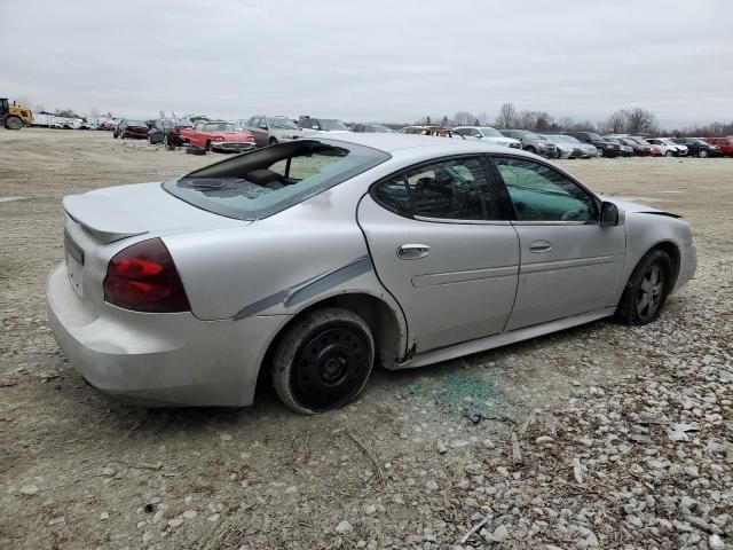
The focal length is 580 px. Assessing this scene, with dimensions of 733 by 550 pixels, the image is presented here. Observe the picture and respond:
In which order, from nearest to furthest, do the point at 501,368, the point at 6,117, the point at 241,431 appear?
1. the point at 241,431
2. the point at 501,368
3. the point at 6,117

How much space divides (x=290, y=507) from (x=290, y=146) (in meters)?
2.25

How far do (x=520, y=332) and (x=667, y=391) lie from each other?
2.94 feet

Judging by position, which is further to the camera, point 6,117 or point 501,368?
point 6,117

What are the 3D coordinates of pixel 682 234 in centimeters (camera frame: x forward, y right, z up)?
(455, 249, 32)

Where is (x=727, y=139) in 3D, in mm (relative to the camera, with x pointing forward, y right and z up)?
(40562, 25463, 9564)

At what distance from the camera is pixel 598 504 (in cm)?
242

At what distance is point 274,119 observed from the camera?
26.0 meters

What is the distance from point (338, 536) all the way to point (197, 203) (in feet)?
5.87

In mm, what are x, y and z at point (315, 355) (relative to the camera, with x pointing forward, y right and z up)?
(2830, -251, -397)

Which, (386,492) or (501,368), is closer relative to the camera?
(386,492)

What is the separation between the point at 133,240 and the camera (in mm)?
2457

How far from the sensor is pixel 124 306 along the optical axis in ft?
7.94

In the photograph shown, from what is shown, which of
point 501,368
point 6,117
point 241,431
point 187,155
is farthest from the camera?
point 6,117

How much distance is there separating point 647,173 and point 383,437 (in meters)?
22.4

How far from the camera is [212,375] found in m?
2.55

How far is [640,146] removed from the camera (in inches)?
1548

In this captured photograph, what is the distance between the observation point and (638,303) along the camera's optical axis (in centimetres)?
438

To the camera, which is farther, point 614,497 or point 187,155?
point 187,155

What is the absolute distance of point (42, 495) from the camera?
229cm

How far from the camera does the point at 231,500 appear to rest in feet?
7.66

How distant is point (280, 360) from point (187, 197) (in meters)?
1.10

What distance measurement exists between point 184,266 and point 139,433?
3.02ft
